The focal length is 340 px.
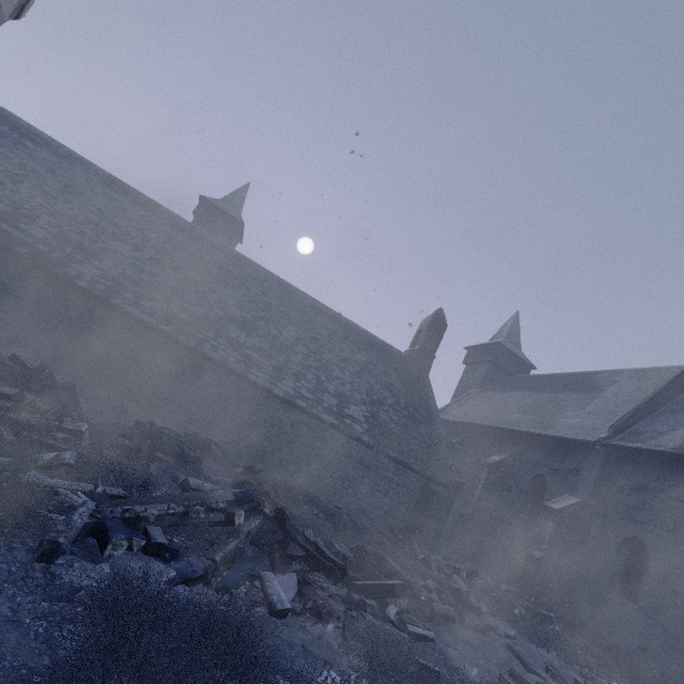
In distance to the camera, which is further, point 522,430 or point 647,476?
point 522,430

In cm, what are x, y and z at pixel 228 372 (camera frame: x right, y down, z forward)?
(-418, 112, 1255)

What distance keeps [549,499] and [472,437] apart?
656cm

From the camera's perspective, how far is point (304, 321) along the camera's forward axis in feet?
58.7

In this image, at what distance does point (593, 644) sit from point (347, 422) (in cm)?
1079

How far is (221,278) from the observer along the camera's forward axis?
1670cm

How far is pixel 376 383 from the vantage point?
17266 millimetres

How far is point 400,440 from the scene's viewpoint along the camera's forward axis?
14.2 metres

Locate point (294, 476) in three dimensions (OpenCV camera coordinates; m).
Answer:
(-1.77, 4.99, 12.73)

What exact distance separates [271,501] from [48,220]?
45.3 feet

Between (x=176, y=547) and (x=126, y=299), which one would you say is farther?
(x=126, y=299)

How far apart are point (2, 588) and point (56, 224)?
14.6m

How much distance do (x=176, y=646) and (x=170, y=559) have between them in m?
1.86

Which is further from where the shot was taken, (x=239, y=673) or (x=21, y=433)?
(x=21, y=433)

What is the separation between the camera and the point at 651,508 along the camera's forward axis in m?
11.9

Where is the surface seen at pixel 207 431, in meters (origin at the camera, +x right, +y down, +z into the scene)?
(-4.74, 3.15, 12.09)

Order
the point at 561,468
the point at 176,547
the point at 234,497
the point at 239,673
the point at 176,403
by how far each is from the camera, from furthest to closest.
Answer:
the point at 561,468
the point at 176,403
the point at 234,497
the point at 176,547
the point at 239,673

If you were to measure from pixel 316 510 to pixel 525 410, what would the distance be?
52.6 ft

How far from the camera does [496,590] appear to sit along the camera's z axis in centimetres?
1108

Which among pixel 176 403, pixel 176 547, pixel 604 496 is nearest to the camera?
pixel 176 547

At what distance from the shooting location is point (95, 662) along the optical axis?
225cm

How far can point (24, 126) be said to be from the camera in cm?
1723

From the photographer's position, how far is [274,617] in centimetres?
432
